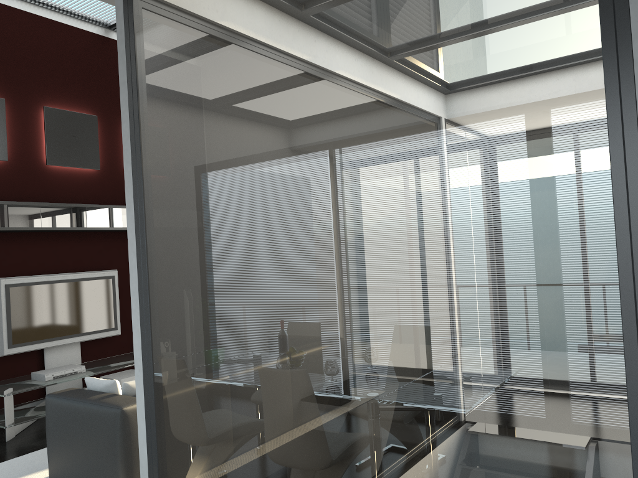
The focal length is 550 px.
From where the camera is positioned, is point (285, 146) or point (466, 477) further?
point (285, 146)

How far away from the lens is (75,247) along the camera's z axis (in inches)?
260

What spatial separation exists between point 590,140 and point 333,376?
37.6 inches

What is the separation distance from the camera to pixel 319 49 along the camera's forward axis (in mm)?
1680

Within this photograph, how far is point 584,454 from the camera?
1275 mm

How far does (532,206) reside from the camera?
1.33m

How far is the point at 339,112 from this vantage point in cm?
164

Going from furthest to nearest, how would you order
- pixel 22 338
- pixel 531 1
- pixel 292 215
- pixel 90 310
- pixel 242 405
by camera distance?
pixel 90 310 → pixel 22 338 → pixel 242 405 → pixel 292 215 → pixel 531 1

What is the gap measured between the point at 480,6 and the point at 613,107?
16.6 inches

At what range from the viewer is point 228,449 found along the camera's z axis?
6.33 feet

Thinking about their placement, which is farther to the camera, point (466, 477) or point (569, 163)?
point (466, 477)

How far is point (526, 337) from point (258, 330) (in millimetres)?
864

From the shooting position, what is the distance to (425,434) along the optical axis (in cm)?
150

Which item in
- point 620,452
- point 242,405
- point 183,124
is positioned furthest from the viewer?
point 183,124

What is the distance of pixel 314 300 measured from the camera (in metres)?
1.71

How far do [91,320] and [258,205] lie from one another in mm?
5375

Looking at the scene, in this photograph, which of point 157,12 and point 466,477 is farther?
point 157,12

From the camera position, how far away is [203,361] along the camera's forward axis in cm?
199

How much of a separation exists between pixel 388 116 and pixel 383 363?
701mm

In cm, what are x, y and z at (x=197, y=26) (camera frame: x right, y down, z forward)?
(-44, -76, 198)

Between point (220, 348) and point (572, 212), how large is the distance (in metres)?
1.23

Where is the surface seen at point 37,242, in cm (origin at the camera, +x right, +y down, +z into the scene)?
(-317, 4, 621)

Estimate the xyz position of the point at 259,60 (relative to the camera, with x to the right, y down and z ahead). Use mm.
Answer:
(-196, -587, 1818)
